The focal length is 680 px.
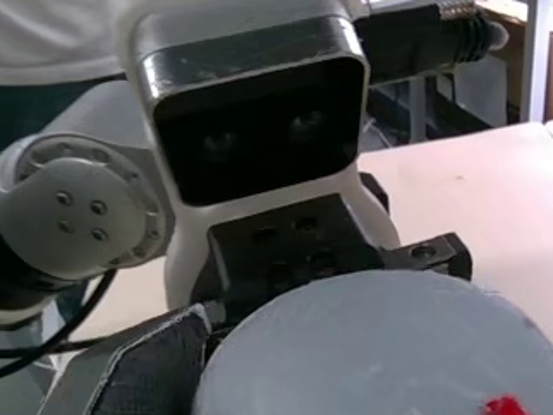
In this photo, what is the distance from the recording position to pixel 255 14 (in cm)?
12.5

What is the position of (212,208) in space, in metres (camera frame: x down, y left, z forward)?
(0.000, 0.014, 0.154)

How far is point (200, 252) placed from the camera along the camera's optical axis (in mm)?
163

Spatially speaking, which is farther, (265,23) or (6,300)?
(6,300)

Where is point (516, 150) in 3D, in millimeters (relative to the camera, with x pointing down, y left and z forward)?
(-54, -223, 615)

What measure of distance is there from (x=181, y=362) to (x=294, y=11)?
68mm

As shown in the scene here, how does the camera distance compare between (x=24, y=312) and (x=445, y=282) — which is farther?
(x=24, y=312)

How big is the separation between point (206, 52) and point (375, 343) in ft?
0.21

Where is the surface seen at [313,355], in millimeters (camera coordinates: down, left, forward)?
(18, -5, 83)

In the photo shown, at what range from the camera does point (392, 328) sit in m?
0.08

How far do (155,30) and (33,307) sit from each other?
0.633ft

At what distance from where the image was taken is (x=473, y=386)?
0.08 m

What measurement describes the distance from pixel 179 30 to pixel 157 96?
15 millimetres

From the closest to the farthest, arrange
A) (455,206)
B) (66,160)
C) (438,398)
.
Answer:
(438,398) < (66,160) < (455,206)

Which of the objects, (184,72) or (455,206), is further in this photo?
(455,206)

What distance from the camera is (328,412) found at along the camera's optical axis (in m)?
0.08

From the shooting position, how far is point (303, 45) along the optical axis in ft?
0.40

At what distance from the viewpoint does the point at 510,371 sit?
0.08 meters

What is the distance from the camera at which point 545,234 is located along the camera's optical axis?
0.49 meters

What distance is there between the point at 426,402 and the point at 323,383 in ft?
0.04

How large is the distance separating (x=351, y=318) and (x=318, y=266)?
61mm

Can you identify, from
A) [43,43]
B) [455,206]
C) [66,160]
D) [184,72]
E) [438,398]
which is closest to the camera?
[438,398]

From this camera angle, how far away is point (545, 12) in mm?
1143
